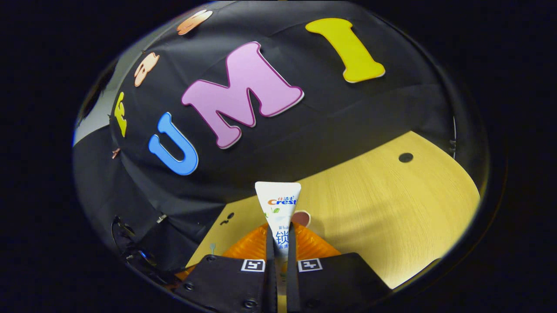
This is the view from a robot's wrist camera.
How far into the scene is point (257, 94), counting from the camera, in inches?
15.0 inches
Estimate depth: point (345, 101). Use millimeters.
363 millimeters
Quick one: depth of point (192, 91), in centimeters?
37.2 centimeters
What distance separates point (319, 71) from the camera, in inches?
12.6 inches
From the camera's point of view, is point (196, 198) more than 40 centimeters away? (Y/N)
Y
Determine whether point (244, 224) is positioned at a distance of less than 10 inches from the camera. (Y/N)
N
